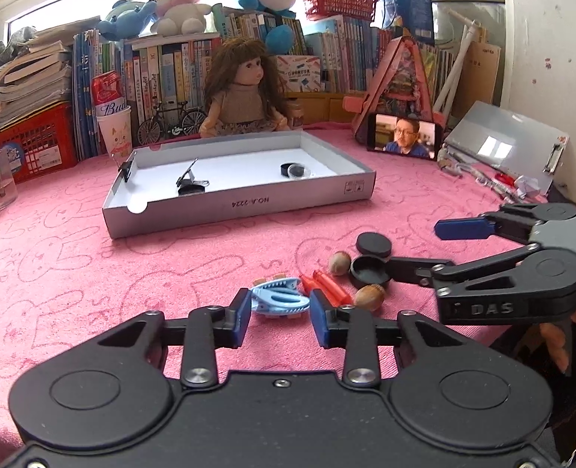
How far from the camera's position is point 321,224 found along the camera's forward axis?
28.5 centimetres

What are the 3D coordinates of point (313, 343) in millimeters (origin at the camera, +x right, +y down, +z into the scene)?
(16, 70, 167)

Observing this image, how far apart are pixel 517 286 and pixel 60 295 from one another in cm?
31.7

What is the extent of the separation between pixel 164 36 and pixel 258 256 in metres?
0.60

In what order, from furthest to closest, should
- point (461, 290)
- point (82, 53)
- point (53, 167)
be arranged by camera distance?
point (53, 167) > point (82, 53) > point (461, 290)

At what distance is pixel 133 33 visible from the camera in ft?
1.50

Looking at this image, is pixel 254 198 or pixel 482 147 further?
pixel 482 147

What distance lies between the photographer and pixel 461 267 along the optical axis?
0.454 feet

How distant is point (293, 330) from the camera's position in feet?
0.57

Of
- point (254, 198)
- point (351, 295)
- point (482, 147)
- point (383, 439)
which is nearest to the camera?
point (383, 439)

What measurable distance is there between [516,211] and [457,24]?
1.02m

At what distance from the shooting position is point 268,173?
0.39 metres

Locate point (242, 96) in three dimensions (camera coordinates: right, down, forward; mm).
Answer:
(-94, -285, 522)

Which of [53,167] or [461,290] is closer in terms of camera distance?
[461,290]

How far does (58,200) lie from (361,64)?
2.667 ft

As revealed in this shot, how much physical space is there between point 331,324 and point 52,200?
1.518 ft

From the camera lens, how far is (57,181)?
0.41m

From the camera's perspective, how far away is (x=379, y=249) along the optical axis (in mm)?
239

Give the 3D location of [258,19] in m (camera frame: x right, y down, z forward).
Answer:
(-0.074, -0.549, 0.555)

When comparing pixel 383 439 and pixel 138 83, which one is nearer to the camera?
pixel 383 439

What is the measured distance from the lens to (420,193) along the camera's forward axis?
360 millimetres

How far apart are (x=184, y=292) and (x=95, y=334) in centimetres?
7.7

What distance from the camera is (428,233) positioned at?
10.82 inches
